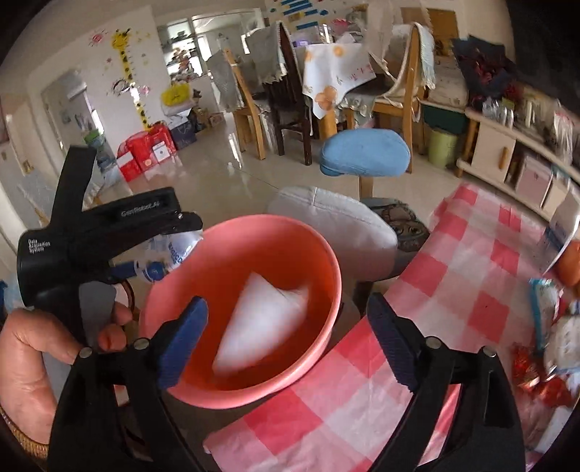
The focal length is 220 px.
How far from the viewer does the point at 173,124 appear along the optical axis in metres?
2.34

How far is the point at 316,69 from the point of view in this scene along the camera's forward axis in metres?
0.90

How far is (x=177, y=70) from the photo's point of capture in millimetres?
2538

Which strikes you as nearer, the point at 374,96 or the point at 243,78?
the point at 374,96

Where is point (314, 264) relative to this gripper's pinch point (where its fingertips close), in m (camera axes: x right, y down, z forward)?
(0.029, -0.007, 0.108)

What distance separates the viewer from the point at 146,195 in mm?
122

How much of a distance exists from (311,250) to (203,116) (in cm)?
326.6

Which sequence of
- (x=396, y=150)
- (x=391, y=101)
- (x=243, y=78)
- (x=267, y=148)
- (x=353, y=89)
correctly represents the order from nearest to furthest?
(x=396, y=150) < (x=391, y=101) < (x=353, y=89) < (x=243, y=78) < (x=267, y=148)

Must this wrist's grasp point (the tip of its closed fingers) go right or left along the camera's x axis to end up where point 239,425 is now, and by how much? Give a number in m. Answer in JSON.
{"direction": "left", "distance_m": 0.045}

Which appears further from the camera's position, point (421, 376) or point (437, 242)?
point (437, 242)

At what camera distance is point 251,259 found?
0.30m

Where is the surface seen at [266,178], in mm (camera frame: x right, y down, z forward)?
(-129, -373, 1392)

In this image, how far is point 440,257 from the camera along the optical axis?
0.24 meters

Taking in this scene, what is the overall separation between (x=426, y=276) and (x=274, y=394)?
0.21m

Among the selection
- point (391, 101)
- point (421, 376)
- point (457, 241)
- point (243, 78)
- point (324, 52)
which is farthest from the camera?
point (243, 78)

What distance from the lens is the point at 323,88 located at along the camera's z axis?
3.173 ft

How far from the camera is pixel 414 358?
0.06m

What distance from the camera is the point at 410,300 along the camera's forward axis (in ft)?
0.69

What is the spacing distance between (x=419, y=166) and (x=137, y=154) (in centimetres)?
286.2

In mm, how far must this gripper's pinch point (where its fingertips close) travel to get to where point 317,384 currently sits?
110

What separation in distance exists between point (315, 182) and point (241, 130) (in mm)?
954

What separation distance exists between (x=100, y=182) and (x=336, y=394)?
4.20 m

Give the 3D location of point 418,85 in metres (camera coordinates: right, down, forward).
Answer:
(0.693, -0.799, 0.812)

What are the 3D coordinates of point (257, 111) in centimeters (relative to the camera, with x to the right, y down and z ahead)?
(-20.3, -87.4, 136.5)

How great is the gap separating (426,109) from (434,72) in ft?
0.91

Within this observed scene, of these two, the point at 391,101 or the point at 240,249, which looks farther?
the point at 391,101

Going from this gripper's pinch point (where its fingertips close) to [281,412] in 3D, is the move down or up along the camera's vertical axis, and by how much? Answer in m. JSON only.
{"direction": "down", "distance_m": 0.121}
